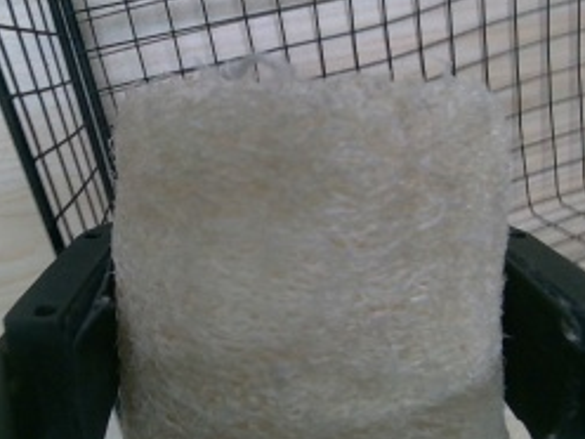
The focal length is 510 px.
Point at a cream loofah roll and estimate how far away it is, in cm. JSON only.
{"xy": [310, 215], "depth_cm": 6.3}
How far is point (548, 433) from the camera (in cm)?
7.4
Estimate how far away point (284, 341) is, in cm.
6.4
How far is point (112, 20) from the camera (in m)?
0.172
